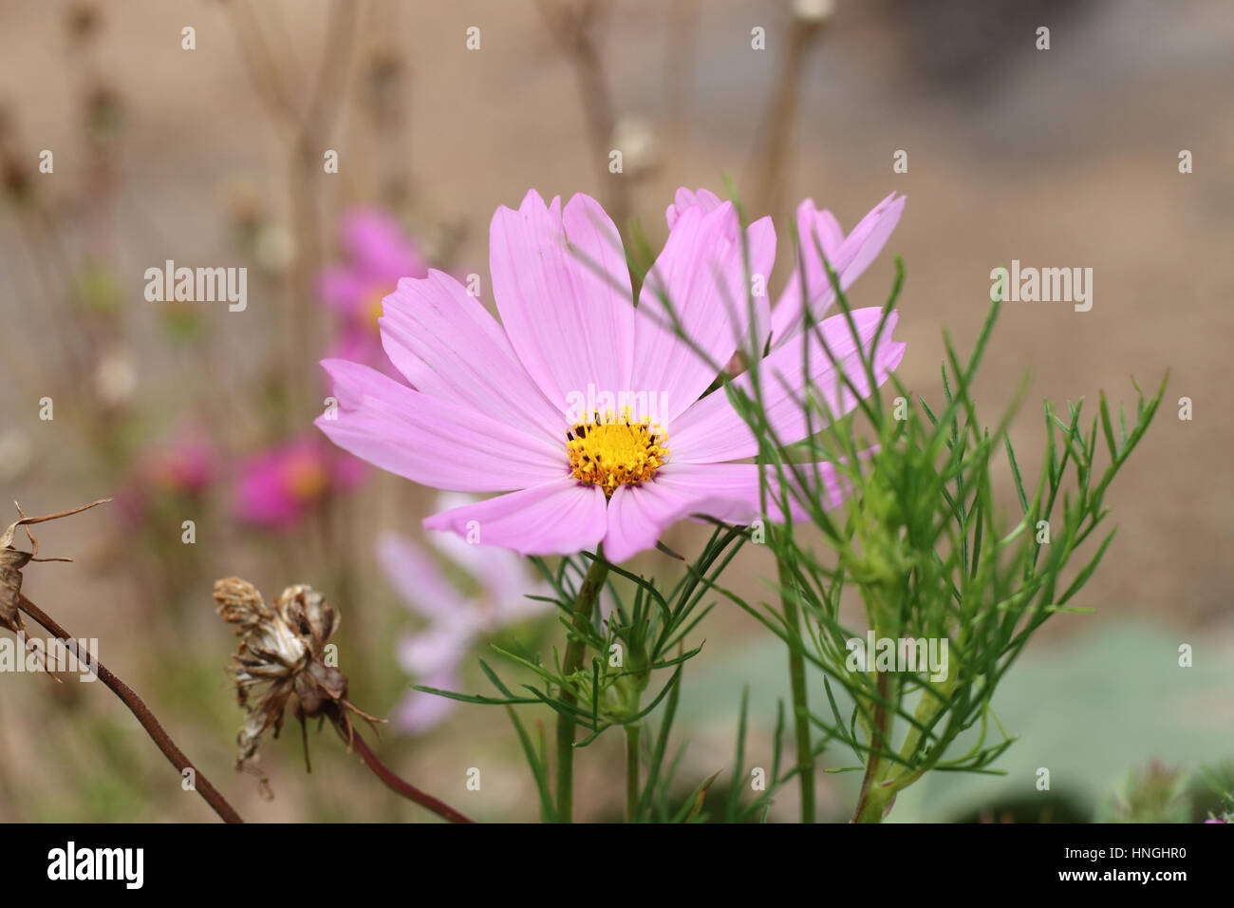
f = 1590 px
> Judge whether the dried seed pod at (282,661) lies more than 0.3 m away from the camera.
nope
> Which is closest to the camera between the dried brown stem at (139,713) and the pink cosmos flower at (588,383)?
The dried brown stem is nearer the lens.
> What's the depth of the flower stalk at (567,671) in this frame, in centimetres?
Estimated at 19 cm.
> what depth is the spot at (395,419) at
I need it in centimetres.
19 cm from the camera.
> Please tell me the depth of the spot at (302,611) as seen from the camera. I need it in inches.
Somewhere near 8 in.
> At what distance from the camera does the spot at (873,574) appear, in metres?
About 0.18 m.
